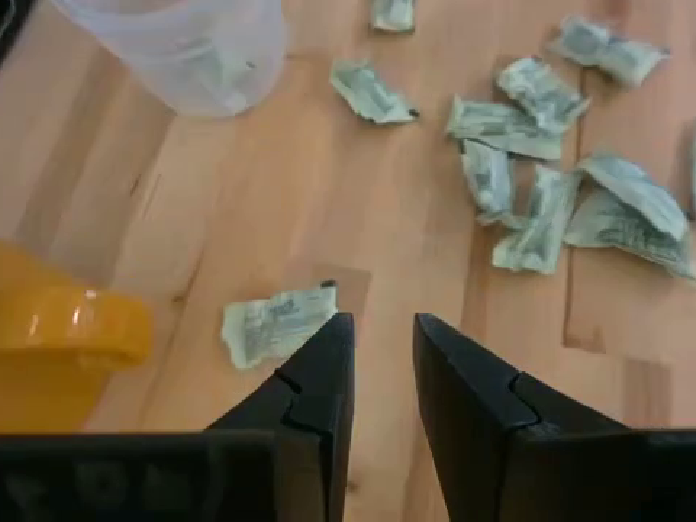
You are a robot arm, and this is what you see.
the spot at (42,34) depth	12 in
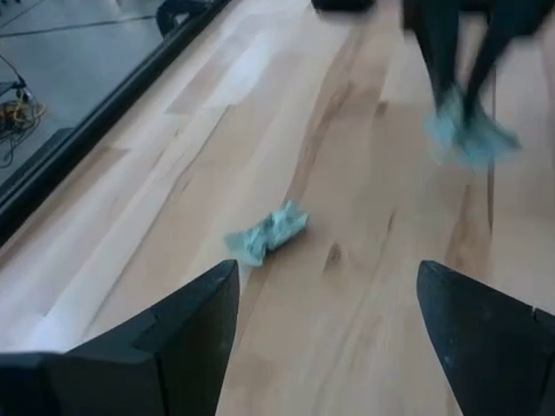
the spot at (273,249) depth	9 in
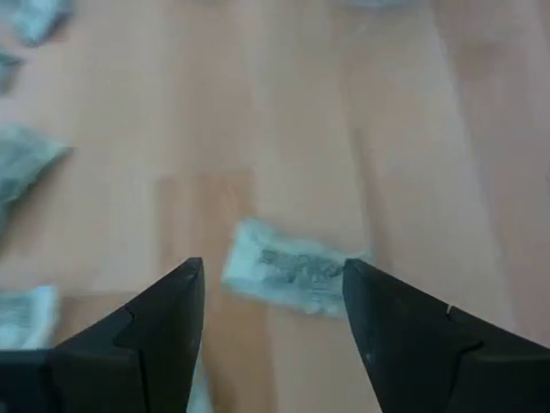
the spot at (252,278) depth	6 in
